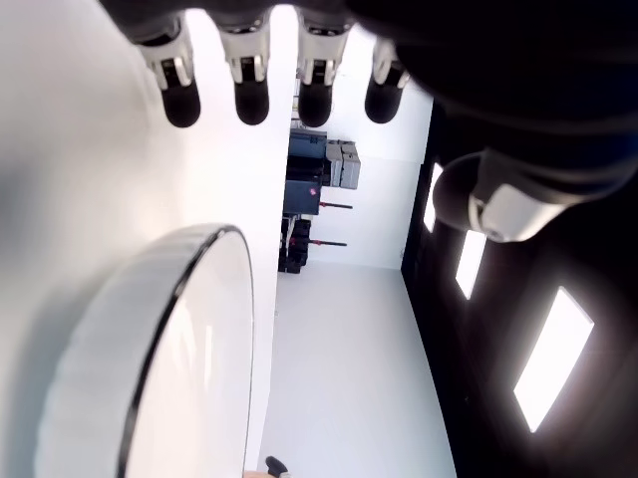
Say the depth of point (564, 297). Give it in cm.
The camera is 178.9 cm from point (564, 297).

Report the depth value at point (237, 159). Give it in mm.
Its depth is about 285 mm.

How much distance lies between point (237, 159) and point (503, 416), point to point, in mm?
It's about 2587 mm.

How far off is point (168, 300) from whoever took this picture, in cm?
Close to 6.9 cm.

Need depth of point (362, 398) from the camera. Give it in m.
2.612 m or so.

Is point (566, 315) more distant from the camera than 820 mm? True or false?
true

